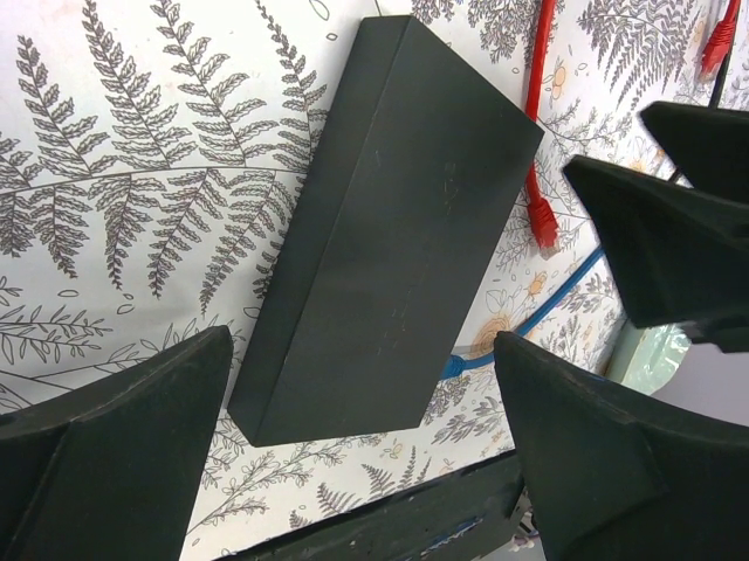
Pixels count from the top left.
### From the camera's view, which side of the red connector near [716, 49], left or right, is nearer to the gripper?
left

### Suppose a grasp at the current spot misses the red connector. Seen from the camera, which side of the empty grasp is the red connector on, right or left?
right

